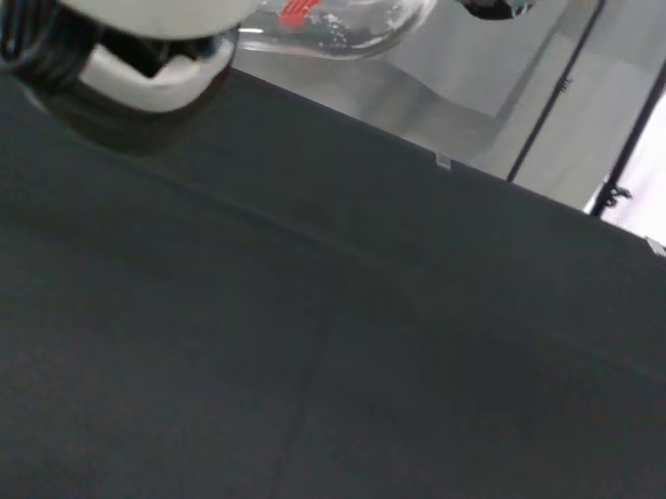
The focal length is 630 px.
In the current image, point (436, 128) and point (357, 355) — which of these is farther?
point (436, 128)

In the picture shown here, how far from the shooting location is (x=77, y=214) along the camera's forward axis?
1.356ft

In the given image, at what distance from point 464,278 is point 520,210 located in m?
0.205

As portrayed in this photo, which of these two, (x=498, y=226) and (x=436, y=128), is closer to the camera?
(x=498, y=226)

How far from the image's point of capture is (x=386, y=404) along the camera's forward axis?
36.5 cm

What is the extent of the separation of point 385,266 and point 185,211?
157 mm

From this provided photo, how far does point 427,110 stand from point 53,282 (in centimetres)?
80.4

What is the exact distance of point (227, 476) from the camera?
0.951 ft

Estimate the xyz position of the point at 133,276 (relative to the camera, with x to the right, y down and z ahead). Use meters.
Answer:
(-0.121, 0.015, 0.382)

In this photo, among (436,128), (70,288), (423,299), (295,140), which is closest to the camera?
(70,288)

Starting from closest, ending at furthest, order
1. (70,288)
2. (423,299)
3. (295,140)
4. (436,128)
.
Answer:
(70,288)
(423,299)
(295,140)
(436,128)

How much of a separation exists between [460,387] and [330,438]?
0.109 meters

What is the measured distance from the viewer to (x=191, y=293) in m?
0.387

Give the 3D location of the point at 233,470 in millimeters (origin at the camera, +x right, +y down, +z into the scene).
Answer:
(-47, 101, 294)

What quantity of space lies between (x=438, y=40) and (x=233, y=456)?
0.818 metres

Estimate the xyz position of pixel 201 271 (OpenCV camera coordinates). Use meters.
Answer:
(-0.086, 0.014, 0.408)

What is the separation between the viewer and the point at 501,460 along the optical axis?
361 millimetres

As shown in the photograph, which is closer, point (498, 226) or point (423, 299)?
point (423, 299)

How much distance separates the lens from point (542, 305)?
530 millimetres

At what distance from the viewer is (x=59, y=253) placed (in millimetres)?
376

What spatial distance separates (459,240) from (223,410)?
322 millimetres

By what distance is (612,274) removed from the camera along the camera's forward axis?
2.070 ft

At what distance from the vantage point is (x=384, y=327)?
0.426m
